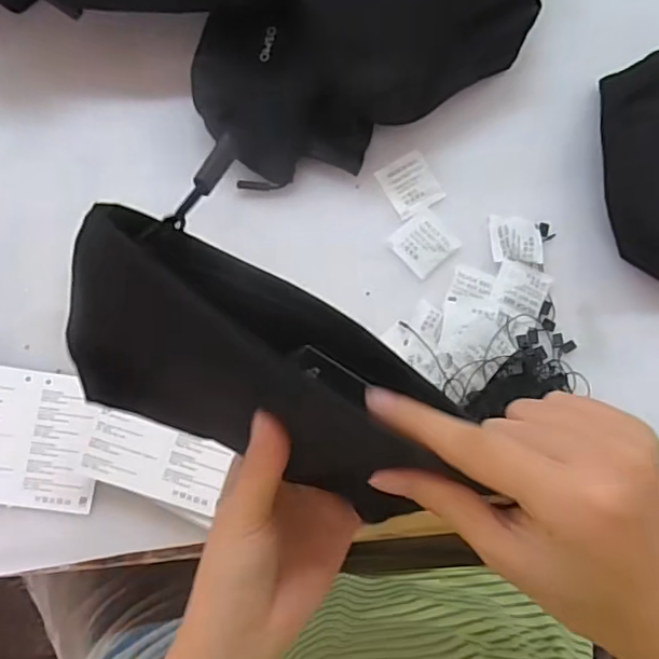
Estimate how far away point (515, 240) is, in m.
0.450
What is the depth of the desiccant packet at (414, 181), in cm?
46.1
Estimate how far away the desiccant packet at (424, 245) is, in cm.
45.3
